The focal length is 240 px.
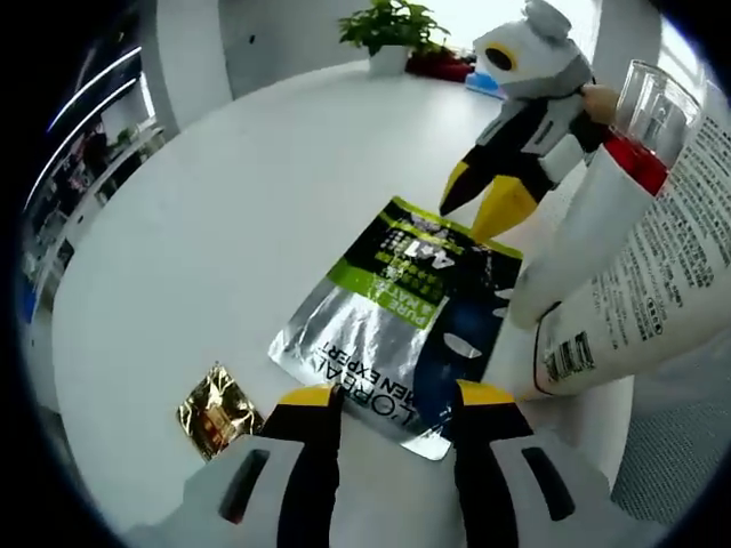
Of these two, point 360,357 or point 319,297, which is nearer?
point 360,357

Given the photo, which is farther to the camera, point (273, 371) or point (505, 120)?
point (505, 120)

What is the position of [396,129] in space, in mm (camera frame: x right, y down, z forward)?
(12, -218, 298)

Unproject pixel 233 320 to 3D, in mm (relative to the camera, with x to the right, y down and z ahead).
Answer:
(-107, 27, 141)

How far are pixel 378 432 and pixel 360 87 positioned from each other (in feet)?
2.305

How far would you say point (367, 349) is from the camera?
13.3 cm

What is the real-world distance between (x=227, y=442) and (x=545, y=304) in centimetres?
19.8

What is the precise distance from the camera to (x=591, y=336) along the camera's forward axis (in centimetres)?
6.0

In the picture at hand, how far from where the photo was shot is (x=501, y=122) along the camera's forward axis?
14.9cm

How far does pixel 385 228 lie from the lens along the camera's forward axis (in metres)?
0.183

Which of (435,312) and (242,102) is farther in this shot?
(242,102)

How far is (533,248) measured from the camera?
0.180 m

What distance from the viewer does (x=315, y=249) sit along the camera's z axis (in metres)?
0.174

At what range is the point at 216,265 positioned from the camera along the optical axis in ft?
0.544

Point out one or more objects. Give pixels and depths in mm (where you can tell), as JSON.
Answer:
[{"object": "flat sachet", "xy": [394, 303], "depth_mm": 149}, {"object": "white tube", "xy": [600, 217]}, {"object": "crumpled gold foil packet", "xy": [217, 409], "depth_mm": 107}, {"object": "potted plant", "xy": [392, 29]}, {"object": "white table", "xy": [229, 228], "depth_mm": 188}]

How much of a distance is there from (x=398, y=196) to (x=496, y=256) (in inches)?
3.91

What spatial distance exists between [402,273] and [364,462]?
0.119 meters

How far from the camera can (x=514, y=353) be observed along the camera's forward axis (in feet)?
0.434
